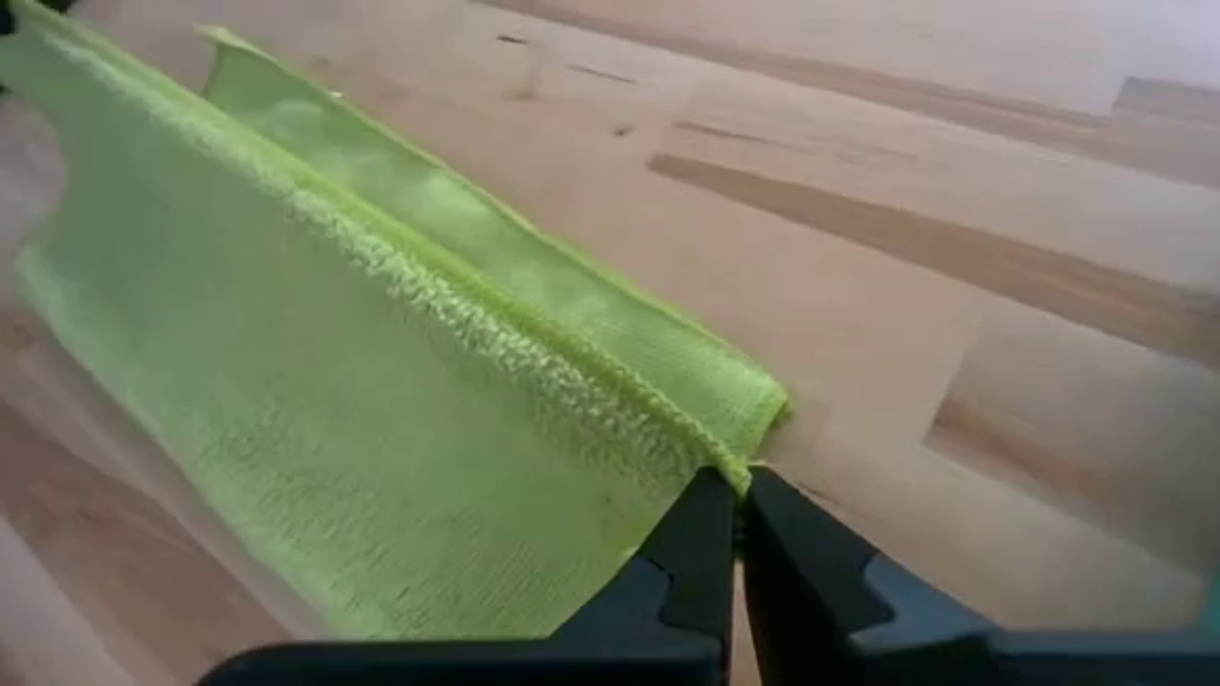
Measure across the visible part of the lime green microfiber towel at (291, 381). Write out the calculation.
Real size ≈ 14.1 cm
Endpoints: (213, 506), (432, 159)
Size in pixels = √((432 - 213)² + (506 - 159)²) = 410 px
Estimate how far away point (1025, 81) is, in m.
0.190
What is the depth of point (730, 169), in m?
0.212
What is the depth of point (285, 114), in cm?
27.9
